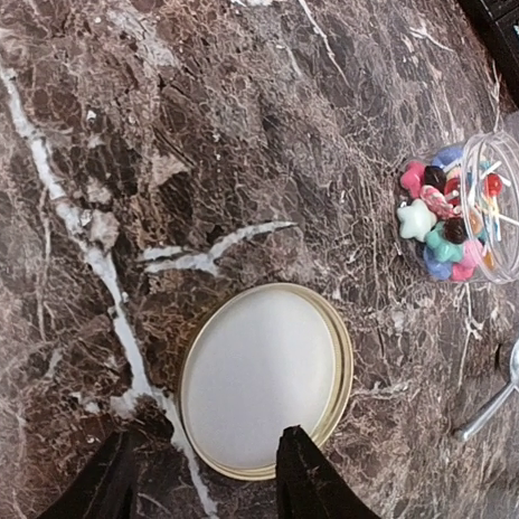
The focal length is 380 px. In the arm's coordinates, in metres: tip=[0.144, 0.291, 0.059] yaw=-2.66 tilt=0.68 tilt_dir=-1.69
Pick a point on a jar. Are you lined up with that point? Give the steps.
Jar: pixel (470, 216)
Going straight down, the gripper lands at: (153, 399)
Error right in the picture ≈ 0.152 m
Error up in the picture ≈ 0.076 m
Picture right, in the arm's axes = (cos(yaw), sin(yaw)) = (cos(-2.66), sin(-2.66)) = (-0.886, -0.463)
Picture up, in the arm's axes = (-sin(yaw), cos(yaw)) = (0.463, -0.886)
Move = error right · picture right + error up · picture up = 0.152 · (-0.886, -0.463) + 0.076 · (0.463, -0.886) = (-0.099, -0.138) m
Target = tip + move = (0.144, 0.291) + (-0.099, -0.138) = (0.045, 0.153) m
Distance to move = √((-0.099)² + (-0.138)²) = 0.170 m
Lined up (within 0.02 m)? 0.170 ≥ 0.02, so no
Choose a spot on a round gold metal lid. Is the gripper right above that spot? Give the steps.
Round gold metal lid: pixel (269, 361)
Going straight down, the gripper lands at: (153, 399)
Error right in the picture ≈ 0.051 m
Error up in the picture ≈ 0.011 m
Picture right, in the arm's axes = (cos(yaw), sin(yaw)) = (cos(-2.66), sin(-2.66)) = (-0.886, -0.463)
Picture up, in the arm's axes = (-sin(yaw), cos(yaw)) = (0.463, -0.886)
Move = error right · picture right + error up · picture up = 0.051 · (-0.886, -0.463) + 0.011 · (0.463, -0.886) = (-0.040, -0.033) m
Target = tip + move = (0.144, 0.291) + (-0.040, -0.033) = (0.104, 0.258) m
Distance to move = √((-0.040)² + (-0.033)²) = 0.052 m
Lined up (within 0.02 m)? 0.052 ≥ 0.02, so no
